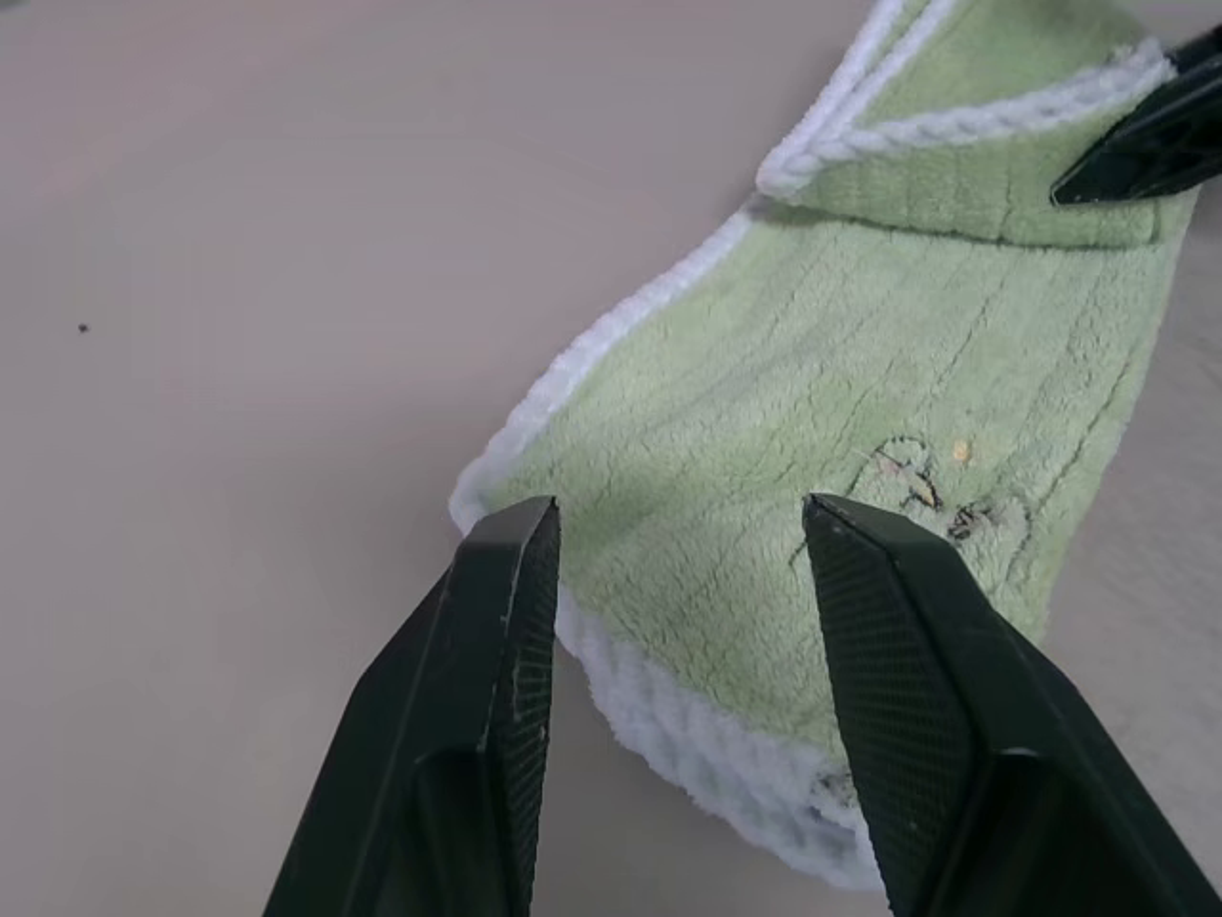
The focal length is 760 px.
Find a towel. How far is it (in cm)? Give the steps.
Location: (860, 365)
Endpoints: (688, 256), (1086, 508)
Size in the image = sqrt((1086 - 688)**2 + (508 - 256)**2) = 471 px
Physical size ~ 11.3 cm
Depth = focal length * physical size / size in the image = 760 * 11.3 / 471 = 18.2 cm
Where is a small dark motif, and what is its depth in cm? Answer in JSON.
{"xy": [936, 501], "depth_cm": 15.0}
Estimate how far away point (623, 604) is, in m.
0.15
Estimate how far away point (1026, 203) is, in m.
0.19
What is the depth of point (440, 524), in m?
0.16
